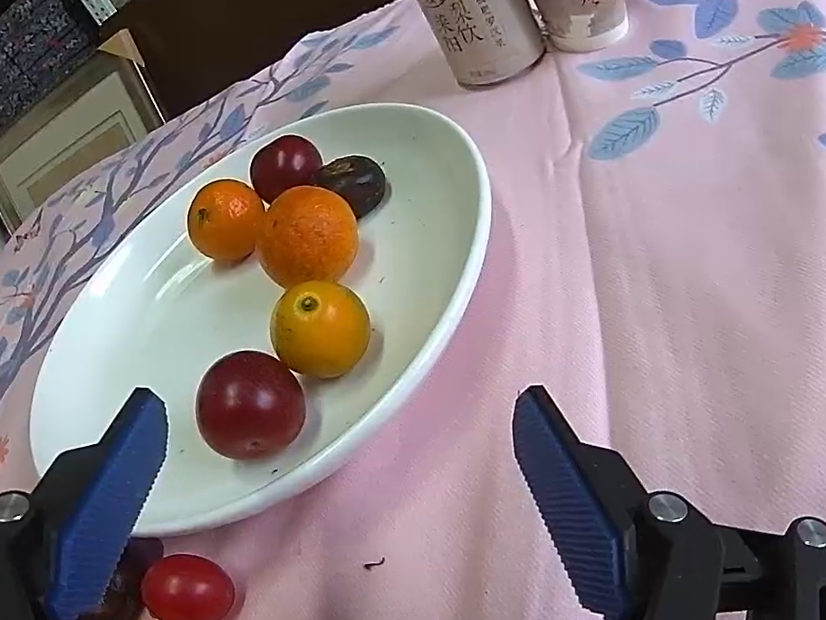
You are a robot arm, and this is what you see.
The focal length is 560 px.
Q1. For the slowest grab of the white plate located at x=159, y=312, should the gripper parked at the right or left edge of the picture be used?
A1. right

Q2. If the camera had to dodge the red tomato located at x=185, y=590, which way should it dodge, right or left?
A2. right

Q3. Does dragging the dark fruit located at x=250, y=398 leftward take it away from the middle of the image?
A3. yes

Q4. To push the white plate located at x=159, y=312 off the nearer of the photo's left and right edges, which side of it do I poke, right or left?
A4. right

